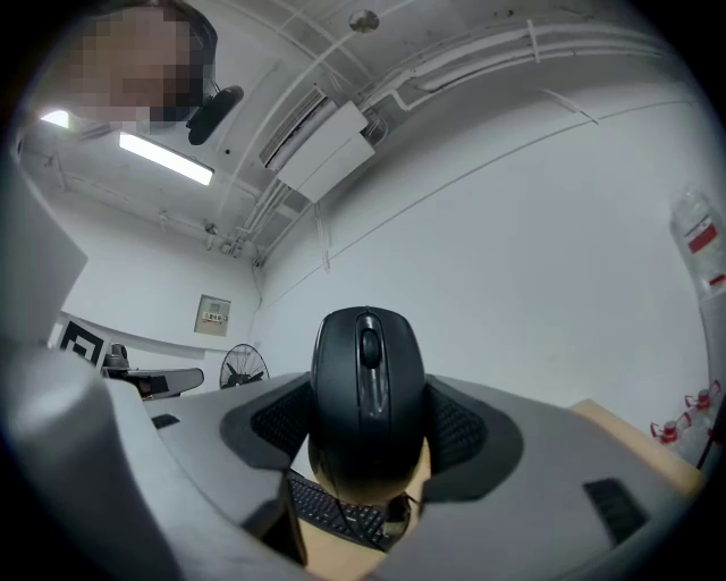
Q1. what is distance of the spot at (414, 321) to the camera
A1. 36.1 inches

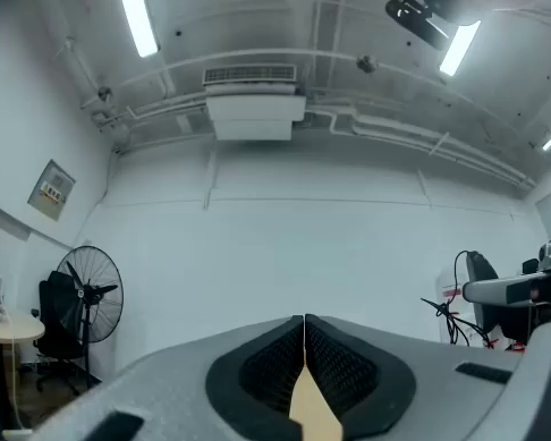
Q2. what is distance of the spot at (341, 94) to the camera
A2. 63.0 inches

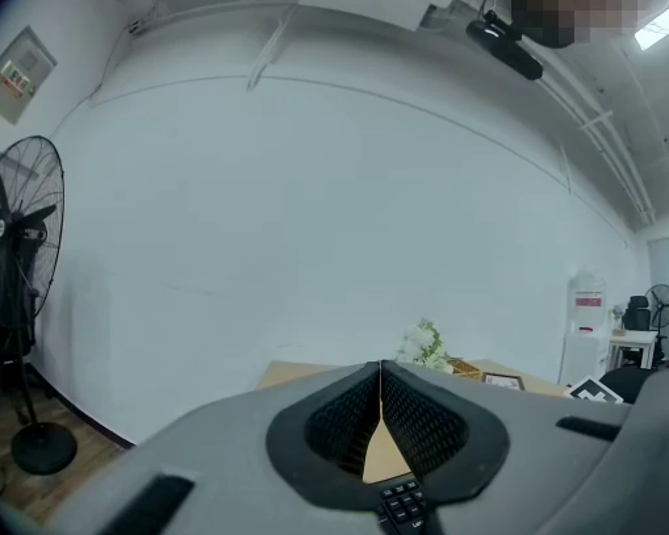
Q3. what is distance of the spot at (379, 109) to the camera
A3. 34.1 inches

